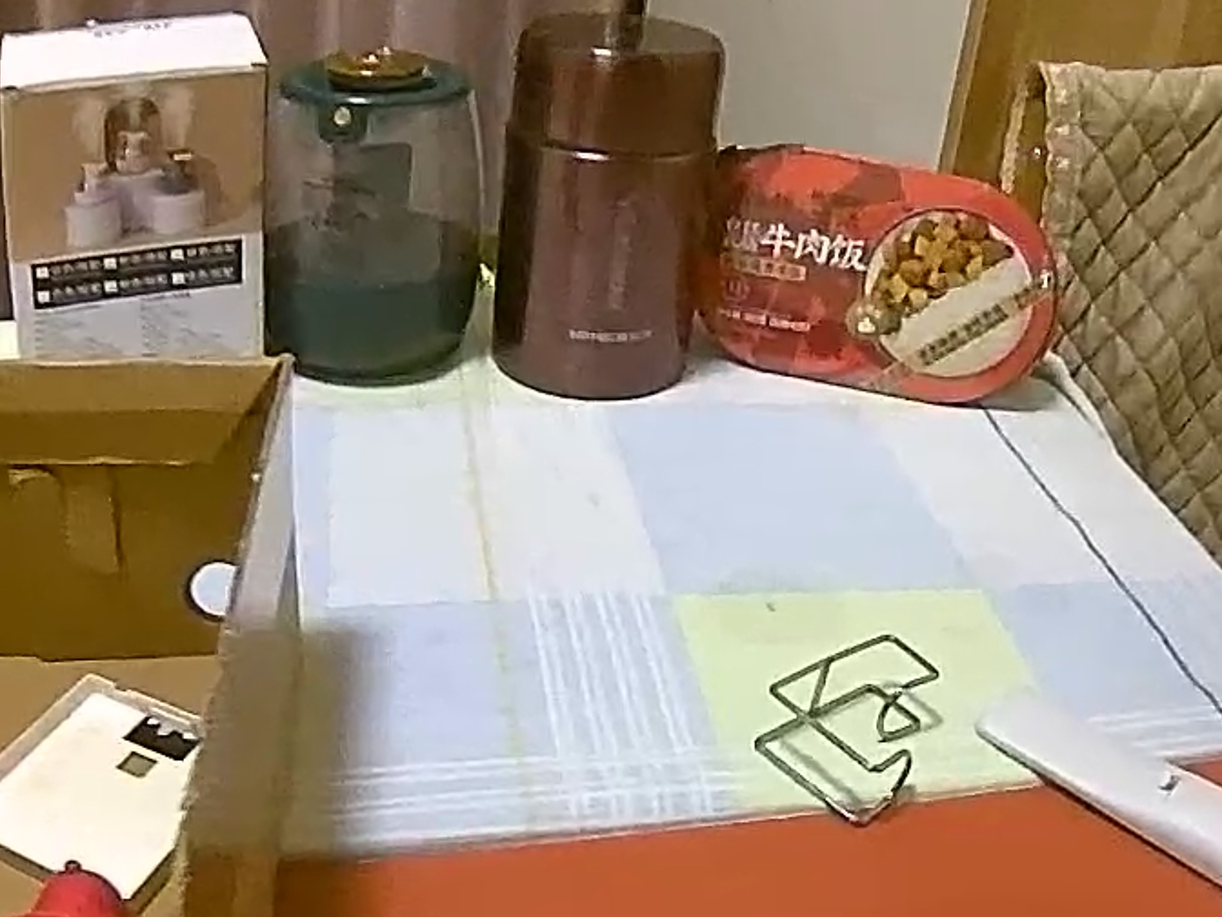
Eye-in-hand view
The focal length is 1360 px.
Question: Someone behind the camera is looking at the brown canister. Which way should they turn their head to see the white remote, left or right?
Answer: right

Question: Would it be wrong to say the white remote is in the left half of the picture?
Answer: yes

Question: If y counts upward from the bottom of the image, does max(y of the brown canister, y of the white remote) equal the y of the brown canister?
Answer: yes

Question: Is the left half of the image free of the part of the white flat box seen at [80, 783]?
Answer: no

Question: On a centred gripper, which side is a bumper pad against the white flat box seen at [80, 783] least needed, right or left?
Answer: right

